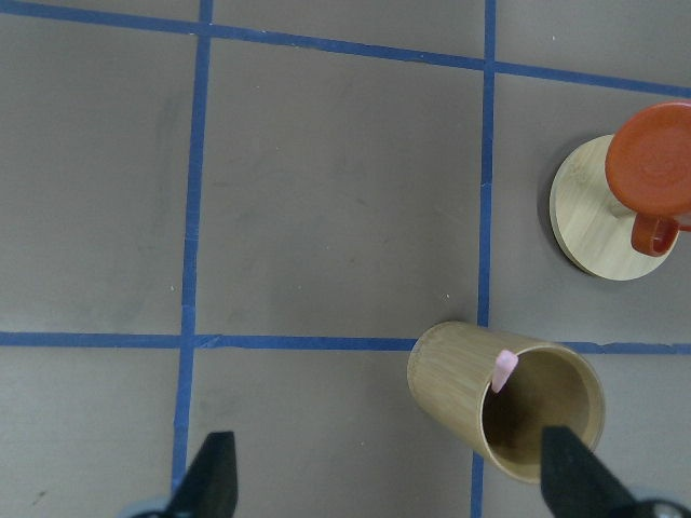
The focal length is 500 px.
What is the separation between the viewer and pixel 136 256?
37.1cm

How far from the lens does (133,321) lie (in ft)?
1.212

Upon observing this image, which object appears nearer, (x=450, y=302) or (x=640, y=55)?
(x=450, y=302)

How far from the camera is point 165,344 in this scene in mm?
373

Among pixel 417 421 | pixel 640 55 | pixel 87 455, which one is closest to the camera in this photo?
pixel 87 455

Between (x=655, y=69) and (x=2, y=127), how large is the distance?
545mm

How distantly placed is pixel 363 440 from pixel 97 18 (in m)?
0.380

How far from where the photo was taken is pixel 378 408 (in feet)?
1.319

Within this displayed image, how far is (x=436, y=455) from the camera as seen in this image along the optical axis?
16.15 inches

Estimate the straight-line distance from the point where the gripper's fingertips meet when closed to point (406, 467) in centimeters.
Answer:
27.2

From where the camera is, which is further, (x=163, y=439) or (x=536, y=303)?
(x=536, y=303)

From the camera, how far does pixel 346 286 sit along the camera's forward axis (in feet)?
1.311

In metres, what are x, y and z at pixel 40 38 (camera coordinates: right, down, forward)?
(-0.223, -0.161, 0.363)

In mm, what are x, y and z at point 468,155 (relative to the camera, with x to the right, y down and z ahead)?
(101, -87, 422)

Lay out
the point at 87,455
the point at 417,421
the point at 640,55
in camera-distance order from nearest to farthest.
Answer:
the point at 87,455
the point at 417,421
the point at 640,55

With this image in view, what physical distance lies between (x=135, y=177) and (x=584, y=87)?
1.263ft

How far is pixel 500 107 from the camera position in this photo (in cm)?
42.8

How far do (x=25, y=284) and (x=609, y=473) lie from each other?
1.241 ft

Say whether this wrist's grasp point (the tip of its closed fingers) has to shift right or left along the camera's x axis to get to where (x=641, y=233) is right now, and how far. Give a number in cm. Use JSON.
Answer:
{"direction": "right", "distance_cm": 16.6}

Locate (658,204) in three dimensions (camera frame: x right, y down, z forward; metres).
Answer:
(0.176, -0.031, 0.285)

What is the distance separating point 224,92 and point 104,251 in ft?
0.491

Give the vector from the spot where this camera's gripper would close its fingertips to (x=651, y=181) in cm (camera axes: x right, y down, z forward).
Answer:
(16.2, -10.2, 12.7)

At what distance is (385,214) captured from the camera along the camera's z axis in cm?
40.7

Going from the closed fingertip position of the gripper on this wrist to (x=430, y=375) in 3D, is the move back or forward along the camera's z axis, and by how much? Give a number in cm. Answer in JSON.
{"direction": "forward", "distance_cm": 19.4}

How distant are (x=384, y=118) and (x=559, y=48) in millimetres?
174

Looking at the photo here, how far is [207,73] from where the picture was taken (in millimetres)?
384
